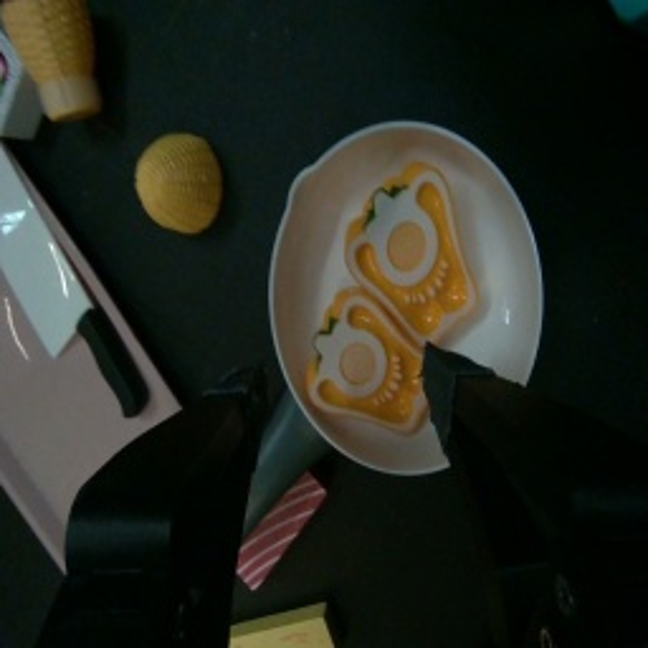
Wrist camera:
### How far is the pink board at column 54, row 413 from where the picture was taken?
295 millimetres.

